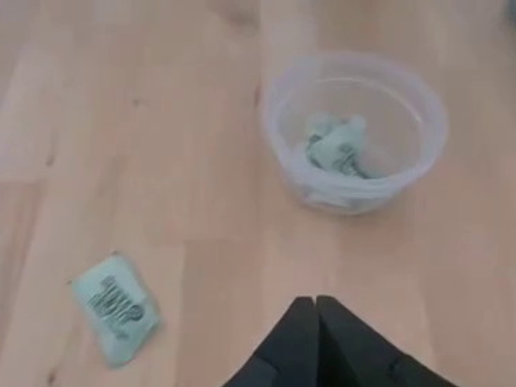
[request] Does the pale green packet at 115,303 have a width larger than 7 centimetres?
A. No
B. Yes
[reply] A
